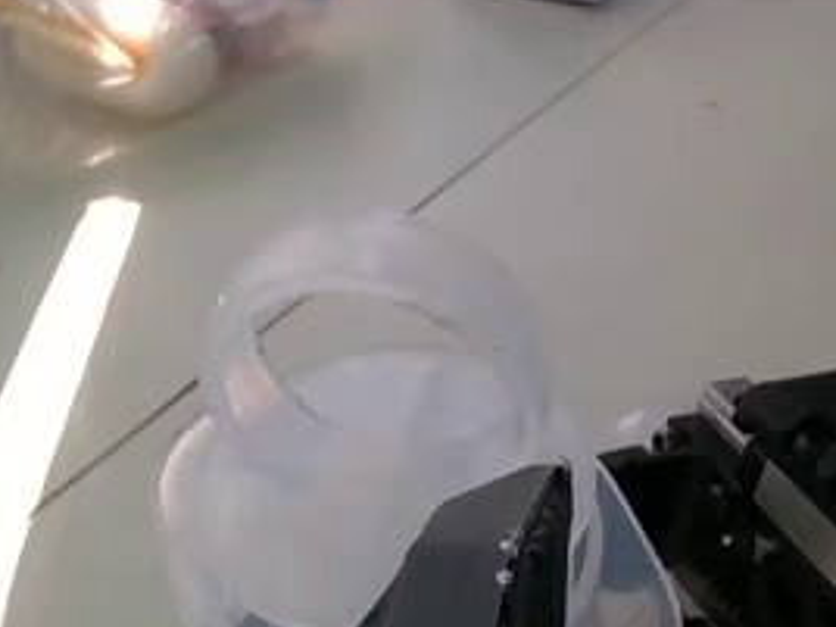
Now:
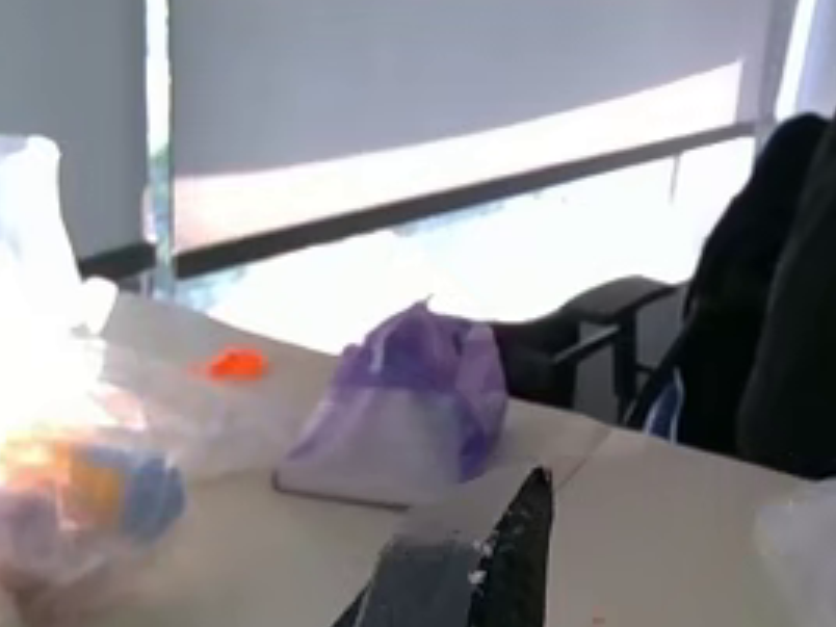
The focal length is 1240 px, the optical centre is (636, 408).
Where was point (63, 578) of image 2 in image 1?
[248, 17]
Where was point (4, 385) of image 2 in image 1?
out of view
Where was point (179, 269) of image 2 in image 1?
out of view
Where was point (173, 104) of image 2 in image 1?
out of view
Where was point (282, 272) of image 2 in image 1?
out of view
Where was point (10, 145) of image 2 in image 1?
out of view
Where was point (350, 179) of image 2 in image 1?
out of view
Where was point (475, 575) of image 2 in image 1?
on the gripper
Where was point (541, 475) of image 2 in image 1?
on the gripper
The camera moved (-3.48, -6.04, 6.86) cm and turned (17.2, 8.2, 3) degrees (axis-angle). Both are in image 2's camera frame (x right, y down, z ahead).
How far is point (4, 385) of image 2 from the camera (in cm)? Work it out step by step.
Match in image 1: out of view, so can't triangulate
Depth by eye ≈ 48.7 cm
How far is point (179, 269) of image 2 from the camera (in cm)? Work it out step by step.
Match in image 1: out of view, so can't triangulate
Depth by eye ≈ 109.3 cm
